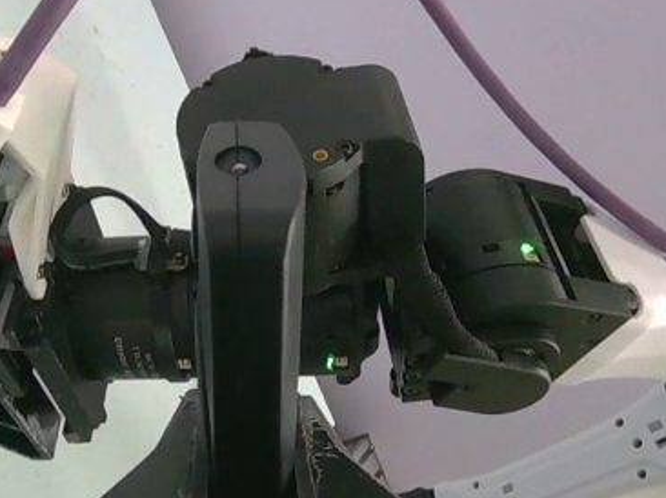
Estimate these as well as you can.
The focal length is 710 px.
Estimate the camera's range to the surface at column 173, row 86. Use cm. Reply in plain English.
The camera sees the surface at column 173, row 86 at a depth of 79.9 cm.
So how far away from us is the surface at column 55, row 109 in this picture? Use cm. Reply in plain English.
The depth of the surface at column 55, row 109 is 21.5 cm.
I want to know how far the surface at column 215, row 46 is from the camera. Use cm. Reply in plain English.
From where the picture was taken, the surface at column 215, row 46 is about 88.6 cm away.
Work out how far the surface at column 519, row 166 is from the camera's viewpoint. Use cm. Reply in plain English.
The distance from the camera to the surface at column 519, row 166 is 79.9 cm.
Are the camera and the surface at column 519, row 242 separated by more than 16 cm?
yep
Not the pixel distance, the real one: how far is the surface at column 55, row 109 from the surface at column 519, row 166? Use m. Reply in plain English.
The surface at column 519, row 166 lies at a distance from the surface at column 55, row 109 of about 0.651 m.
